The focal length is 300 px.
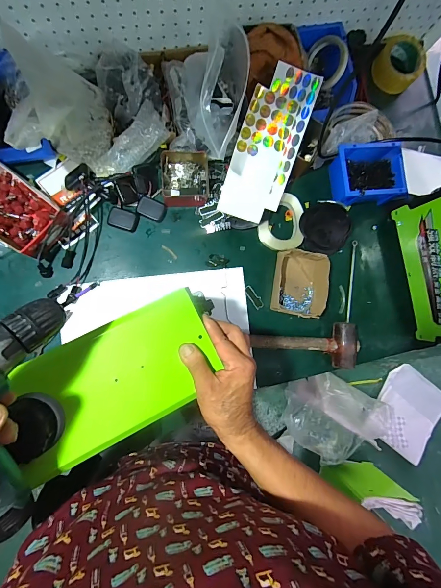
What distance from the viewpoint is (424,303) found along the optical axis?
2.148ft

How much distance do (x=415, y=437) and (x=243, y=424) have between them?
1566 millimetres

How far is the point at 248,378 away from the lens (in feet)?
1.206

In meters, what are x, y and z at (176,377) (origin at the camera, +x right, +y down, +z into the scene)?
(-0.056, 0.107, 0.388)

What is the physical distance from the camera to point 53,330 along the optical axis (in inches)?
11.61

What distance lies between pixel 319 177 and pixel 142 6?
0.471m

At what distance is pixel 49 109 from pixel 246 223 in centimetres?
40.2

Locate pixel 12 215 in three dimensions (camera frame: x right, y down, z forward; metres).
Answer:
(-0.412, -0.155, 0.601)

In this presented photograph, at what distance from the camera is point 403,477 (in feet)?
4.807

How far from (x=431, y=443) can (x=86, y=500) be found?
1.759m

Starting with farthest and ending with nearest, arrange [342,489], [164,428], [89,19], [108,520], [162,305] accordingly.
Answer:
1. [342,489]
2. [164,428]
3. [89,19]
4. [162,305]
5. [108,520]

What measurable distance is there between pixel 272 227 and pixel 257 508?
1.761 feet

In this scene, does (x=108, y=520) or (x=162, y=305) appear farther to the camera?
(x=162, y=305)

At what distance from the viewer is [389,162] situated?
699mm

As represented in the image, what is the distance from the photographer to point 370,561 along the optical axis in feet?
0.946

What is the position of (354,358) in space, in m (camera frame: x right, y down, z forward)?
(0.286, 0.139, 0.650)

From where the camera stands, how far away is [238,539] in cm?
23.4

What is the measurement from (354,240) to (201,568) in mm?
672

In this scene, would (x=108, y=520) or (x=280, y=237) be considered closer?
(x=108, y=520)

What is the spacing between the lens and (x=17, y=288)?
62.3 cm

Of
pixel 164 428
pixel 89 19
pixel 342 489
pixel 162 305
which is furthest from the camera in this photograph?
pixel 342 489

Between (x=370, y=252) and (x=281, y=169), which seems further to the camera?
(x=370, y=252)

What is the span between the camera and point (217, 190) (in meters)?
0.671
